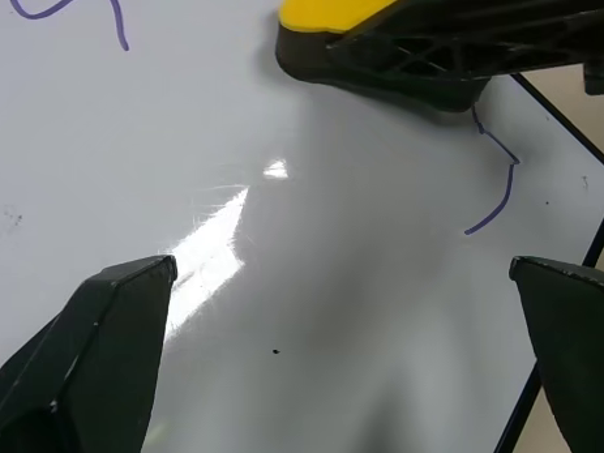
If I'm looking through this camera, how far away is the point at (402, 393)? 14.9 centimetres
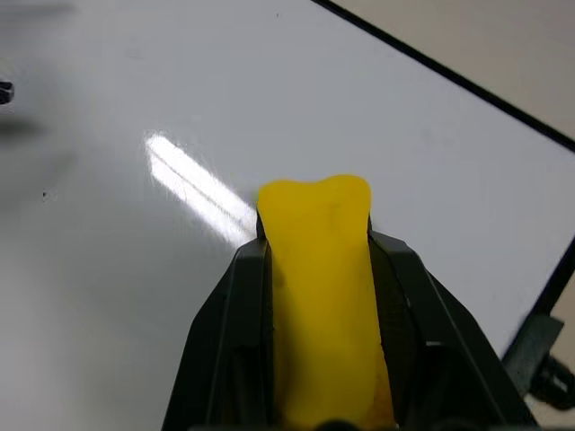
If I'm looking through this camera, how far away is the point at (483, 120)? 12.9 centimetres
